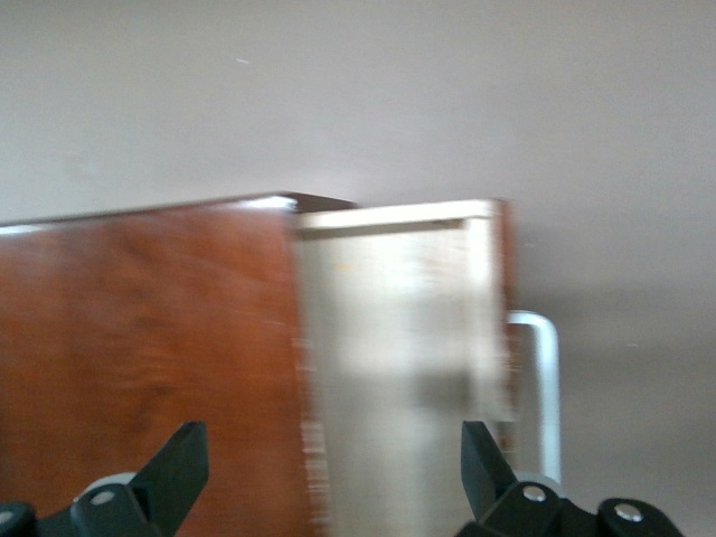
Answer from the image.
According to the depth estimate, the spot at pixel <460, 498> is 0.338 m from the camera.
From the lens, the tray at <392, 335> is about 0.331 m away.
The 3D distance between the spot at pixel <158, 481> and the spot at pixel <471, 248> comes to 0.224 m.
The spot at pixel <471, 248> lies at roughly 0.286 m from the camera.
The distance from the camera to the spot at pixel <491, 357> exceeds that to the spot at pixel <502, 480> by 0.170 m.
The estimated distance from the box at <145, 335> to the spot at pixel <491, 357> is 0.225 m.
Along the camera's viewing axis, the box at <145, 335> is 0.278 m out.
